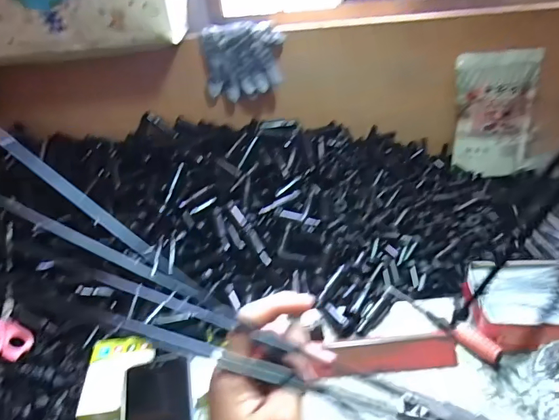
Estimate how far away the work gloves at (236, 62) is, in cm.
70.7
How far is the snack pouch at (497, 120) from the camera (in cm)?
76.2
